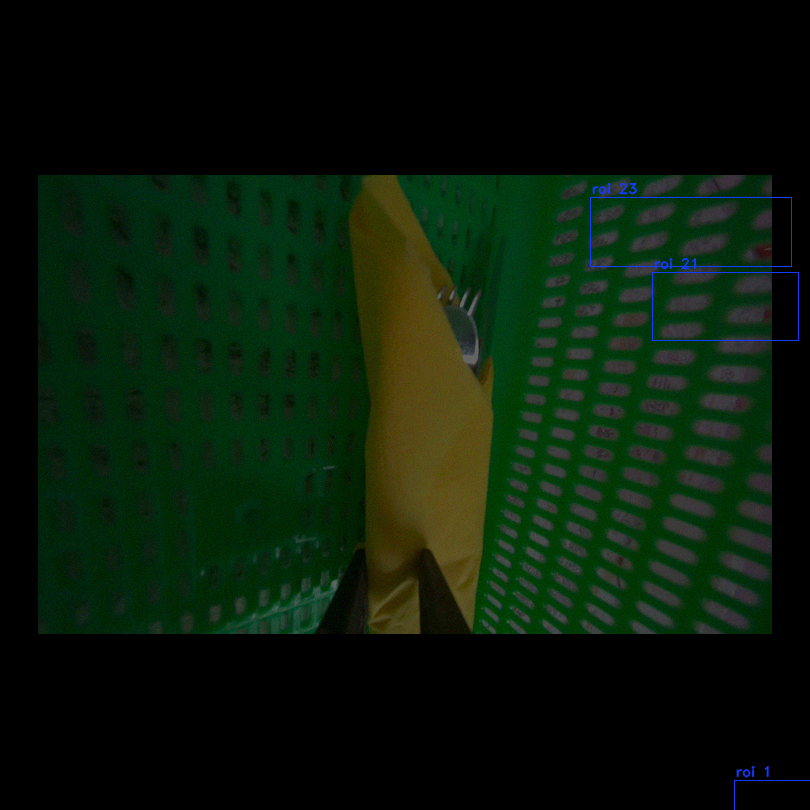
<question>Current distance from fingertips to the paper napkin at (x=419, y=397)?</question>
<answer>6.0 centimeters</answer>
